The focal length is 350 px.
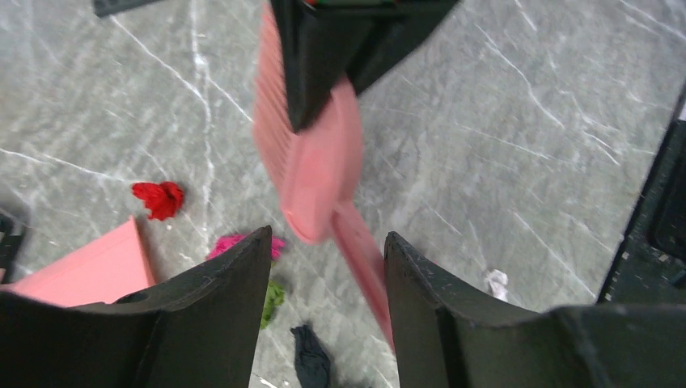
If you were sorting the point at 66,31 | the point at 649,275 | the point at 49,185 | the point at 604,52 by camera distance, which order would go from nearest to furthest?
the point at 649,275 < the point at 604,52 < the point at 49,185 < the point at 66,31

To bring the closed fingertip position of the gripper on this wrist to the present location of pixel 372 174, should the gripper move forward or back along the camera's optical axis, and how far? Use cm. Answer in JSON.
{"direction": "forward", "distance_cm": 17.5}

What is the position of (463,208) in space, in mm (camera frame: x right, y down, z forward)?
(108, 11, 310)

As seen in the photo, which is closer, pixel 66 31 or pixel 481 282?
pixel 481 282

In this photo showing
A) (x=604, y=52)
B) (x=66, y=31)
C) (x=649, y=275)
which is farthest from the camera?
(x=66, y=31)

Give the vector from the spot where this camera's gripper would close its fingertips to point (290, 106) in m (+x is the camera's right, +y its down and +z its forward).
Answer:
(-0.018, -0.059, 0.012)

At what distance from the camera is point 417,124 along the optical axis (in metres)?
0.330

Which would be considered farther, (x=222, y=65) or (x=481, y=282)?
(x=222, y=65)

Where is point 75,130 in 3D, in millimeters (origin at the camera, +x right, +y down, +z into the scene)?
(-279, -69, 362)

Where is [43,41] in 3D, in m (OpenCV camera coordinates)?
(-0.336, -0.174, 0.389)

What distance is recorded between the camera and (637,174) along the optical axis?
30.3 centimetres

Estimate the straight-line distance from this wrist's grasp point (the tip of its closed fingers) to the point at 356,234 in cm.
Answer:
1.5

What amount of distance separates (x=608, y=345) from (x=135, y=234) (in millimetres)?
358

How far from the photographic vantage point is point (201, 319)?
0.250 feet

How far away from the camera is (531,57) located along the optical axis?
334 mm

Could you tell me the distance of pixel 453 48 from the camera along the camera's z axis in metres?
0.343

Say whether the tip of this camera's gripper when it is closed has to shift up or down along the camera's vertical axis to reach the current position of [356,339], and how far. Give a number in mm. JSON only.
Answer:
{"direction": "down", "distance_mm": 104}

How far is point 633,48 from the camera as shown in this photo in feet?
1.075

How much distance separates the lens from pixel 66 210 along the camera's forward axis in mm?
343

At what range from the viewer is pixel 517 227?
303 millimetres

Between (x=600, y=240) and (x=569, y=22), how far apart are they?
0.213 m

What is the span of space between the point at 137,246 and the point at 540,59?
42.4 centimetres

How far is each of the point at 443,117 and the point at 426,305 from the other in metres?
0.283

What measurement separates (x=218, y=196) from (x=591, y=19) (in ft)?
1.315

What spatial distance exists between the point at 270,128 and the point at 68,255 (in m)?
0.268

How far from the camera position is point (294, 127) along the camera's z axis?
0.168 m

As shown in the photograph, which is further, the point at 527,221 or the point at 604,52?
the point at 604,52
